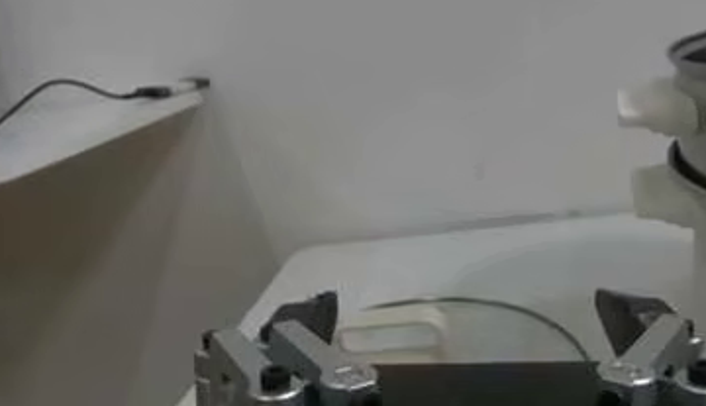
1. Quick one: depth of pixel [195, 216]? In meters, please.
Around 0.842 m
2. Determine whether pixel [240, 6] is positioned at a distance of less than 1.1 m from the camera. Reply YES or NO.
YES
